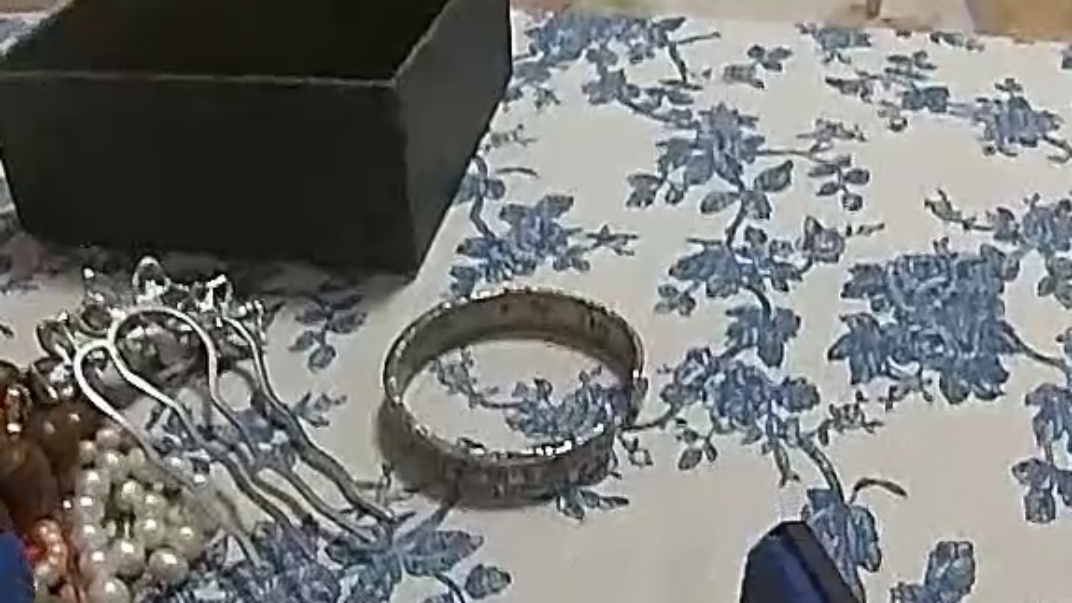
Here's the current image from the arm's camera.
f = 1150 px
<question>Tell me how far into the scene the black box sits, measured from the camera.
A) 0.432 m
B) 0.654 m
C) 0.990 m
D) 0.285 m</question>
<answer>D</answer>
<question>What's the depth of the jewelry at (471, 475) in this frame?
A) 0.344 m
B) 0.243 m</question>
<answer>B</answer>
<question>the jewelry at (471, 475) how wide
A) 0.092 m
B) 0.037 m
C) 0.059 m</question>
<answer>C</answer>
